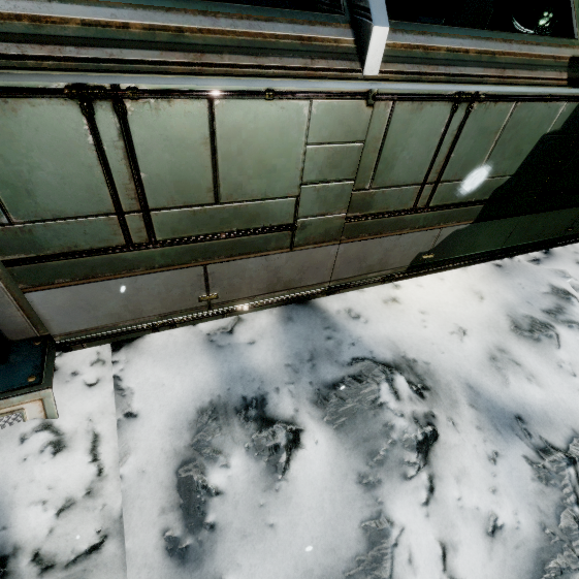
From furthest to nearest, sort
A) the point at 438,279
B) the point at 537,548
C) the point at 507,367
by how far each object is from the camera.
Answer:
the point at 438,279 → the point at 507,367 → the point at 537,548

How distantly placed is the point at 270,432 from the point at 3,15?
4.02 meters

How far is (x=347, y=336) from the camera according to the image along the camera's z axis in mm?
4715

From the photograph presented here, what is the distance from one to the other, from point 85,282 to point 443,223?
4838 mm

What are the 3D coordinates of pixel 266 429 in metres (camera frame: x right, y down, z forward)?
(-0.24, 1.49, 3.48)

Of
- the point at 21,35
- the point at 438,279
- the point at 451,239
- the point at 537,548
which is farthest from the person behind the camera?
the point at 438,279

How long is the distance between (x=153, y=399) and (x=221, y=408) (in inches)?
32.8

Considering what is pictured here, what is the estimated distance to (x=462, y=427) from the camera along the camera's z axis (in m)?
3.81

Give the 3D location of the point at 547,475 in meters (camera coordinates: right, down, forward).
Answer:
(2.77, 1.99, 3.43)

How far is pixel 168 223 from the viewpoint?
11.2ft

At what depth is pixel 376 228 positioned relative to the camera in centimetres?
457

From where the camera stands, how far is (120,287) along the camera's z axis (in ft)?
12.3

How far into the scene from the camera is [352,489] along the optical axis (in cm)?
323

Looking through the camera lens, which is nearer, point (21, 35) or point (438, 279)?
point (21, 35)

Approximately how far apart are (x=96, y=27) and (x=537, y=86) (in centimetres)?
485

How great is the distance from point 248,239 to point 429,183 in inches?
98.7

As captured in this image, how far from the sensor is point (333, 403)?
3.74 metres

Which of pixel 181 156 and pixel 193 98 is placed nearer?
pixel 193 98

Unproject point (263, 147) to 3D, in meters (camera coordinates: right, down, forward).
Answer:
(-0.24, -1.37, 3.22)

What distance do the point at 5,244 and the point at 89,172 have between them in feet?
3.38

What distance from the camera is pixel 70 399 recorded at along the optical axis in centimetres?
377

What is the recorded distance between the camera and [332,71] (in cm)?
327

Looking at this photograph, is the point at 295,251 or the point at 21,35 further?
the point at 295,251
